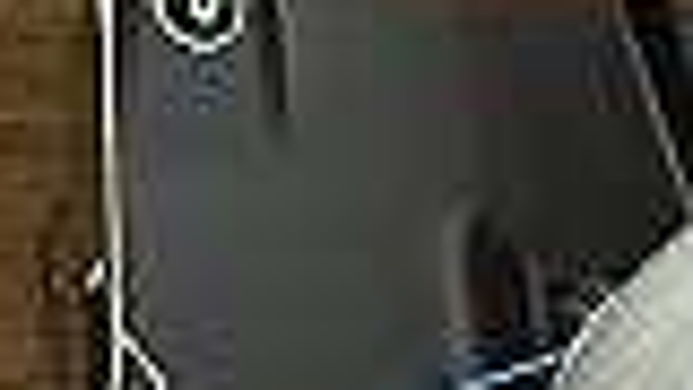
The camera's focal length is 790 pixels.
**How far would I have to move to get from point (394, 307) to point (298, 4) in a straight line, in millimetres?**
203

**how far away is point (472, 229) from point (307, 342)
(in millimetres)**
124

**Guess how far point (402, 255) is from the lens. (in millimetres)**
464

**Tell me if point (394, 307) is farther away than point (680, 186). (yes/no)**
No.

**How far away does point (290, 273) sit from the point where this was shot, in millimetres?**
445

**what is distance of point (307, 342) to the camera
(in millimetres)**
431

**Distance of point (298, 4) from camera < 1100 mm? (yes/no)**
Yes.

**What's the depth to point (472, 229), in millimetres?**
477

